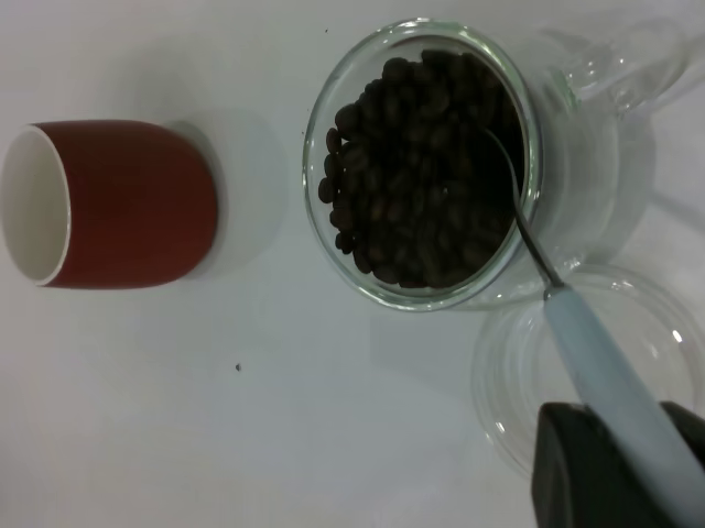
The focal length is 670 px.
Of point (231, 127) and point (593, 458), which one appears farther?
point (231, 127)

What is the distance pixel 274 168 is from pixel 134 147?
0.073 metres

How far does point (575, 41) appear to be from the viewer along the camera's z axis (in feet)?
0.817

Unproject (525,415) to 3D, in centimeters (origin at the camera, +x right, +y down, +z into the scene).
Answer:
(7.3, 5.9, 27.5)

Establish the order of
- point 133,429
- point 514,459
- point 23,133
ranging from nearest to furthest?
point 514,459 → point 23,133 → point 133,429

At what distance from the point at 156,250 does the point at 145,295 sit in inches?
3.59

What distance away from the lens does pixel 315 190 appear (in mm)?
235

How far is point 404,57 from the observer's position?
0.708ft

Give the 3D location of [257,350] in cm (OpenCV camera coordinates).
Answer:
(-5.0, 4.5, 37.5)

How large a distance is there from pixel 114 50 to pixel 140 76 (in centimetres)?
3.4

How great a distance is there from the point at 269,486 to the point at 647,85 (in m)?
0.278

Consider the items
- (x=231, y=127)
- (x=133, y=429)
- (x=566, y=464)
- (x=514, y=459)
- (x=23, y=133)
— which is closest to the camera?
(x=566, y=464)

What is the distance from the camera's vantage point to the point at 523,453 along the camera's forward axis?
0.910 feet

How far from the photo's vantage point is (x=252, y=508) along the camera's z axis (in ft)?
1.276

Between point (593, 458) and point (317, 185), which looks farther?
point (317, 185)

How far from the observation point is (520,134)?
0.191 metres

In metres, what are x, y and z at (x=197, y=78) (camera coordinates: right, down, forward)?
(-0.086, -0.111, 0.387)

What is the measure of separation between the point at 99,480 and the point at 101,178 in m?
0.267

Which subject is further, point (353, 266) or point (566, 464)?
point (353, 266)

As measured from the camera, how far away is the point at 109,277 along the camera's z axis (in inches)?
13.79

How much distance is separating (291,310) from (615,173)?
178mm

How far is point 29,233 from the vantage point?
1.197 ft

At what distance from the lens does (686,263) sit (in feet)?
0.762
